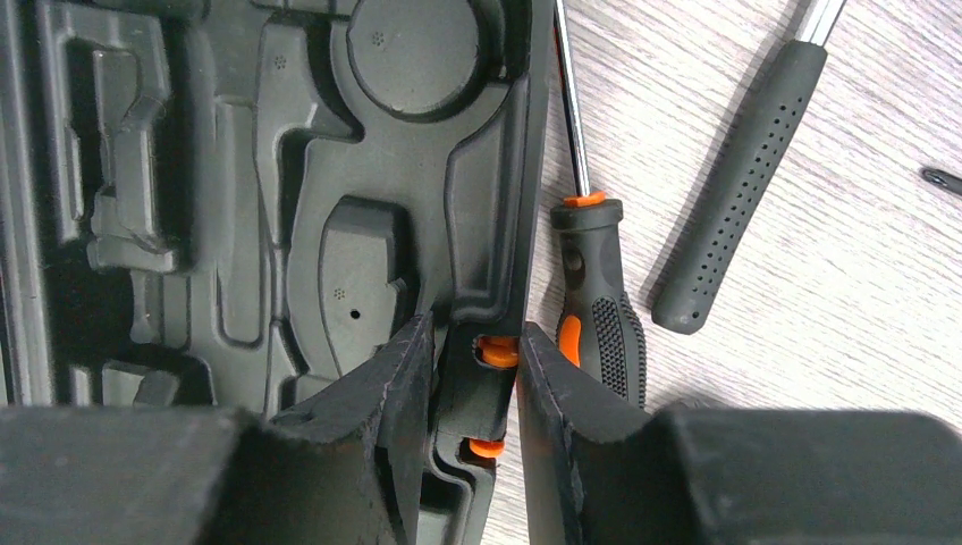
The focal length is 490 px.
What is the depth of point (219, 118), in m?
0.152
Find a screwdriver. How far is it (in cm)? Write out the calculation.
Position in the image: (599, 326)
Opposite edges: (551, 211), (619, 199)
Size in pixels = sqrt((619 - 551)^2 + (211 - 199)^2) = 69 px
Actual size ≈ 2.3 cm
Distance from the camera = focal length * actual size / size in pixels = 490 * 2.3 / 69 = 16.3 cm
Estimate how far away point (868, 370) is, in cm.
21.1
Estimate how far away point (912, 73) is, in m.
0.178
